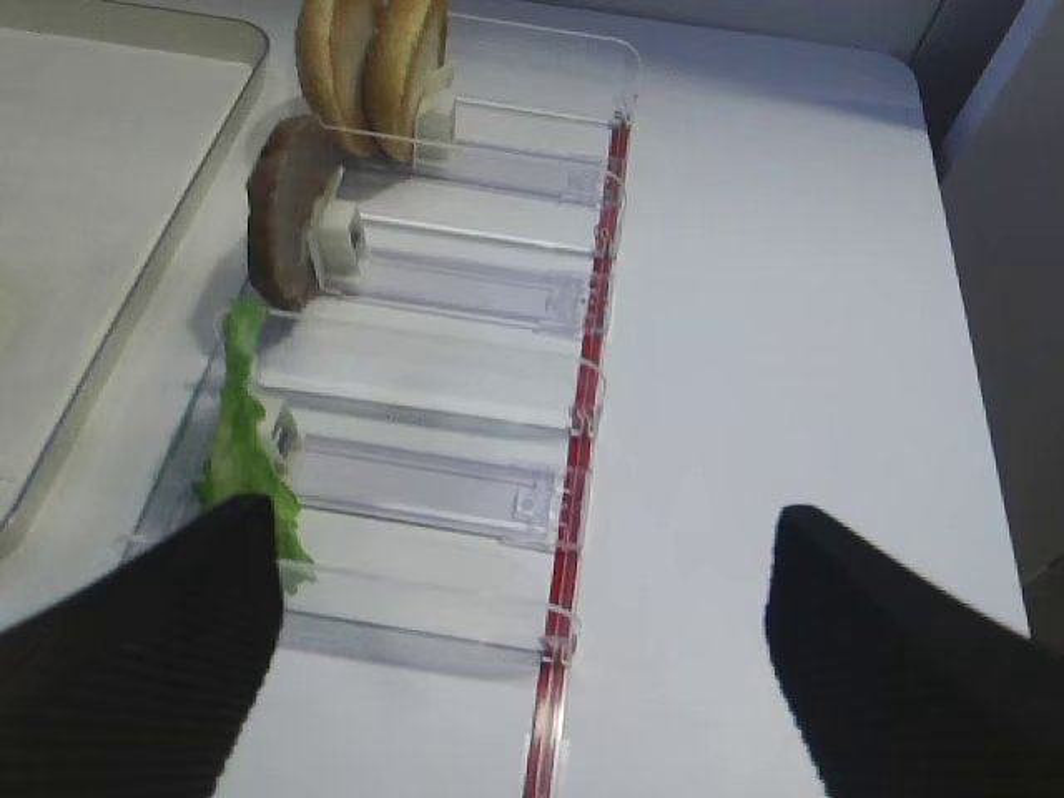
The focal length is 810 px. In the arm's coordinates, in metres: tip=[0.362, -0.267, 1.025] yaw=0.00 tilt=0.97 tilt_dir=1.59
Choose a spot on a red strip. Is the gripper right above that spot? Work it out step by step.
Red strip: at (571, 531)
Going straight down, the gripper lands at: (545, 771)
Error right in the picture: about 0.012 m
Error up in the picture: about 0.097 m
Picture right, in the arm's axes = (cos(yaw), sin(yaw)) = (cos(0.00), sin(0.00)) = (1.000, 0.000)
Picture up, in the arm's axes = (-sin(yaw), cos(yaw)) = (0.000, 1.000)
Move = error right * picture right + error up * picture up = 0.012 * (1.000, 0.000) + 0.097 * (0.000, 1.000) = (0.012, 0.097) m
Target = tip + move = (0.362, -0.267) + (0.012, 0.097) = (0.374, -0.170) m
Length of the move = sqrt(0.012^2 + 0.097^2) = 0.098 m
Lined up (within 0.02 m)? 0.098 >= 0.02, so no
